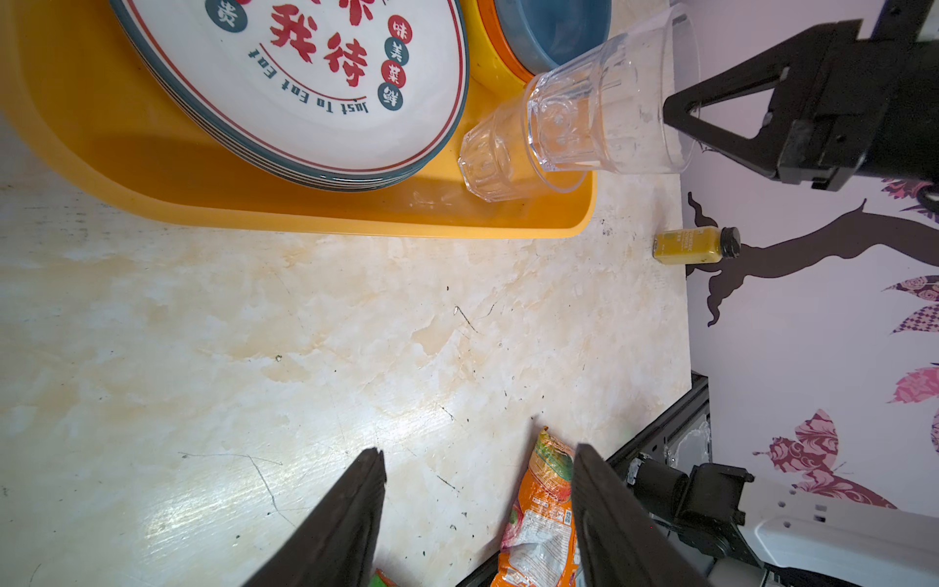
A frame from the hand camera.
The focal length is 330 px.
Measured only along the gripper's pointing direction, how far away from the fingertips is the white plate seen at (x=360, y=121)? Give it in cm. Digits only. 18.3
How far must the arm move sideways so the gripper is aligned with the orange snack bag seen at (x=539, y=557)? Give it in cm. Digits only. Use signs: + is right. +6.9
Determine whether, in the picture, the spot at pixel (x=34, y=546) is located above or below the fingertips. below
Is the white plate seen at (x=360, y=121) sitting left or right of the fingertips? left
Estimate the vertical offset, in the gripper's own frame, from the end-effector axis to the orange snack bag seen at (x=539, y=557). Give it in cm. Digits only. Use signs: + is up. -29.2
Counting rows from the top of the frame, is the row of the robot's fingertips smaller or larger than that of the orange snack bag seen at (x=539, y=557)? smaller
